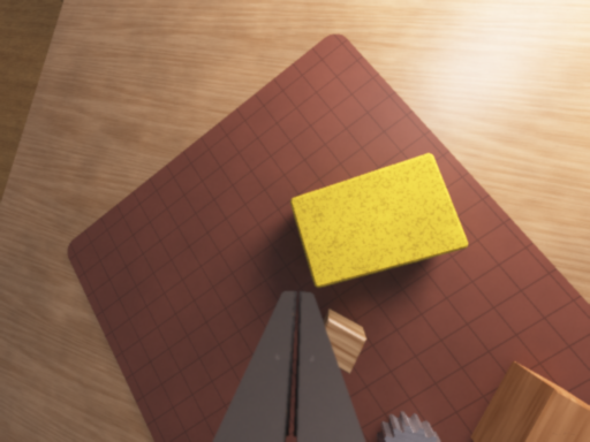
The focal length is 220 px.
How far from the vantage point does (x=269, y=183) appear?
228 mm

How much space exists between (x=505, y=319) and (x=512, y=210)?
0.09 meters

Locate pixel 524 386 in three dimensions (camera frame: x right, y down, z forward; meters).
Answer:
(0.167, 0.120, 0.161)

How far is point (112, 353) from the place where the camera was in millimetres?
243

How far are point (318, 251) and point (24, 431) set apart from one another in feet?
1.31

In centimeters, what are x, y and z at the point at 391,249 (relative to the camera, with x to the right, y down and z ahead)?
(7.2, 2.1, 16.5)

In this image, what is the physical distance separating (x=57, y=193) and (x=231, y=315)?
0.888 ft

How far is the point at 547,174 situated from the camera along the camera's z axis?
0.616 ft

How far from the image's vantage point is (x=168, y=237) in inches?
9.55

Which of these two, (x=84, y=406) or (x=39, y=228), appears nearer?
(x=84, y=406)

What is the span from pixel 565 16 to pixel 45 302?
23.95 inches

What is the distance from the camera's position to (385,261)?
165mm

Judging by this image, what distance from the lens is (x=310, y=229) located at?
177 mm

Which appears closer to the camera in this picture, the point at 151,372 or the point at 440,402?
the point at 440,402

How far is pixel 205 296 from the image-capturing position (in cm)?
22.9

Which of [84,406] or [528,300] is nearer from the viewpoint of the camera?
[528,300]

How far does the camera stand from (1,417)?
0.26 m
